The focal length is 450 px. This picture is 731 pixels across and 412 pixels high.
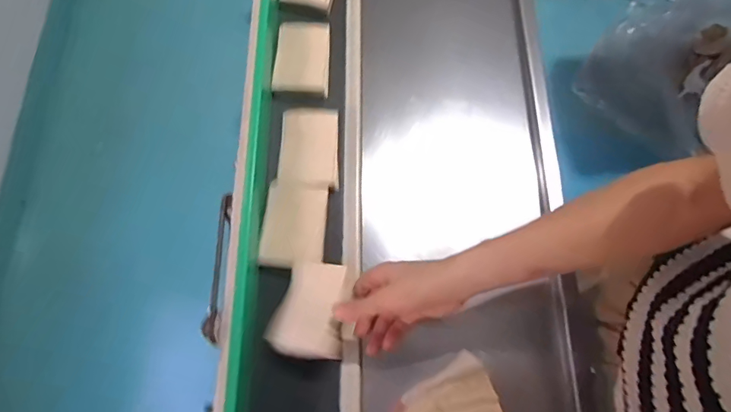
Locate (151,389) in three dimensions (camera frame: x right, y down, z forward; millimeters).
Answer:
(-502, 431, 1057)

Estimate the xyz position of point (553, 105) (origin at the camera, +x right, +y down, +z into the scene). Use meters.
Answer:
(0.602, -0.322, 1.441)

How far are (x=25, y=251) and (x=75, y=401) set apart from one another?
12.19 inches

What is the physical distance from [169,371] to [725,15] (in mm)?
1977

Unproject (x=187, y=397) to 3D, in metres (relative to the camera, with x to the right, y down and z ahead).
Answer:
(-0.436, 0.469, 1.101)

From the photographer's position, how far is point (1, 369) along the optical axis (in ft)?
2.502

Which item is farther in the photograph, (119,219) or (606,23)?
(606,23)

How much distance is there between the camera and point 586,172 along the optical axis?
1.320 m

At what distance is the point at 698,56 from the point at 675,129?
0.842 ft

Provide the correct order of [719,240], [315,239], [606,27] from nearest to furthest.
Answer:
[719,240]
[315,239]
[606,27]

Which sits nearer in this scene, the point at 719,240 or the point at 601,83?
the point at 719,240

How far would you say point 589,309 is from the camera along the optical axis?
0.518 m

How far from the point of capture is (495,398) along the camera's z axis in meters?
0.435

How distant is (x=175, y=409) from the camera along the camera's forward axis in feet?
3.470

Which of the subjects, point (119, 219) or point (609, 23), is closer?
point (119, 219)

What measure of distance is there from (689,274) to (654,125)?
1257mm

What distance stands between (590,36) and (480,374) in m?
1.588

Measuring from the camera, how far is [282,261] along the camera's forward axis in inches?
21.02

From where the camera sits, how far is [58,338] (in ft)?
2.775

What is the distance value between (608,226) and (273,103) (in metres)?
0.438

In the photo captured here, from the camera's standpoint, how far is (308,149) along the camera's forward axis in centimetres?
57.7

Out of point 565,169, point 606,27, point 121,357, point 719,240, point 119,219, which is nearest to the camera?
point 719,240

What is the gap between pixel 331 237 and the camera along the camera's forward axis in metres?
0.555
